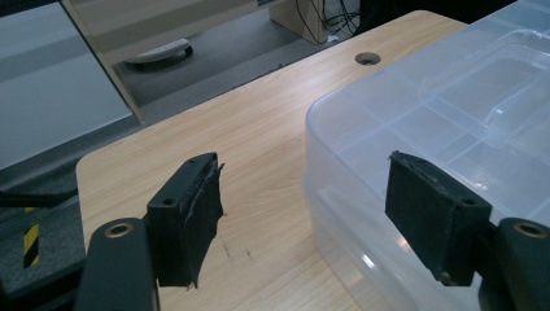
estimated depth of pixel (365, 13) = 1.46 meters
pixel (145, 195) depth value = 0.39 meters
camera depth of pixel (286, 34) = 1.94 meters
